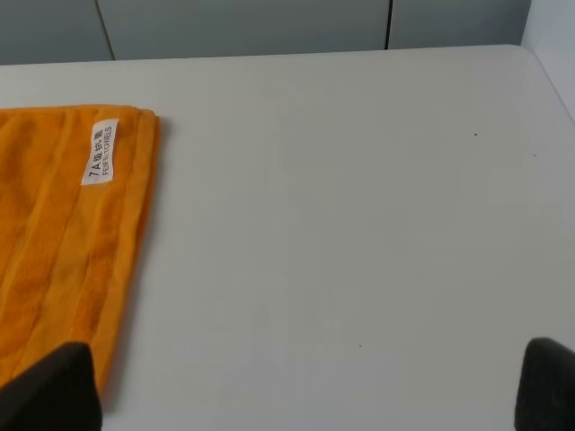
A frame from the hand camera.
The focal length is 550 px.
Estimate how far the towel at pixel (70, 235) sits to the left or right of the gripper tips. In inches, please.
left by 7
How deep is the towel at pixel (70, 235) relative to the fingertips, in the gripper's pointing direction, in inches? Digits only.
12
